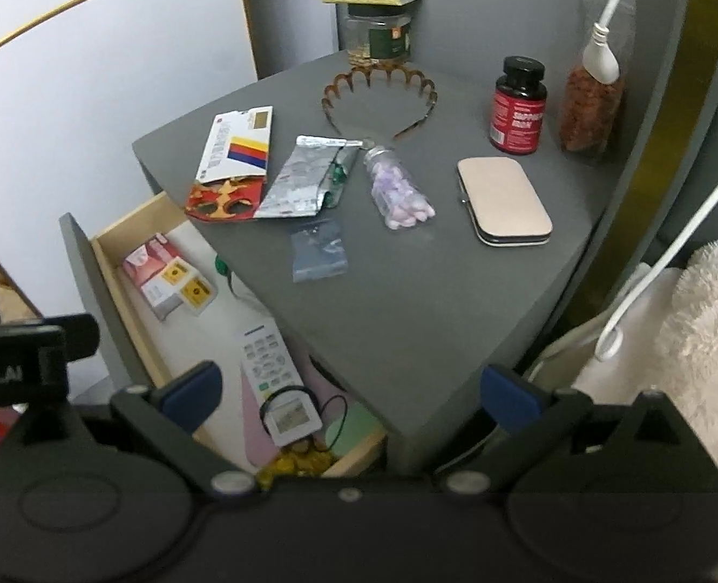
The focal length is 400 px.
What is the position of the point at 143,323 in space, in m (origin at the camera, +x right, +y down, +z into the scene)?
(-0.256, 0.041, 0.424)

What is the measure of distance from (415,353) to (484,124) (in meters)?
0.30

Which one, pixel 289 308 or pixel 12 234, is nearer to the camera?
pixel 289 308

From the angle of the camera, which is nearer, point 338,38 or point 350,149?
point 350,149

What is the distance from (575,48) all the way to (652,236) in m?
0.27

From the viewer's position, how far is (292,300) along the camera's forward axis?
270 mm

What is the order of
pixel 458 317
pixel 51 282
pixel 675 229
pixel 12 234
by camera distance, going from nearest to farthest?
pixel 458 317, pixel 675 229, pixel 12 234, pixel 51 282

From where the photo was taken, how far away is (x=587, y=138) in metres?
0.33

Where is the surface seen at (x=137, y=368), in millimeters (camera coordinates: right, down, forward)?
(-194, 70, 307)

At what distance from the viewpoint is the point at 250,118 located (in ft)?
1.36

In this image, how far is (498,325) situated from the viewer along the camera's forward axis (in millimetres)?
246

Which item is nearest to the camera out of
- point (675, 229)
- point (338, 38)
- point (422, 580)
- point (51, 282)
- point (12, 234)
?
point (422, 580)

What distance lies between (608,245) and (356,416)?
25.8cm

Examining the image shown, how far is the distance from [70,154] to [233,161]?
36.9cm

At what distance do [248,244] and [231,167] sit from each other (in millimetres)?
99

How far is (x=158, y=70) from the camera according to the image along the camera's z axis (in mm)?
504

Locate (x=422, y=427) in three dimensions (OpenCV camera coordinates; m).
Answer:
(0.036, 0.077, 0.214)

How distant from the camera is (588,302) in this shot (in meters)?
0.34

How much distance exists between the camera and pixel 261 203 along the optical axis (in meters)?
0.33

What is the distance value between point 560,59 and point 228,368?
1.718 ft

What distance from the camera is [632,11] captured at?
20.1 centimetres

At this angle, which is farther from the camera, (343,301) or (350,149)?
(350,149)

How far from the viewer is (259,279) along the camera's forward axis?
284 mm
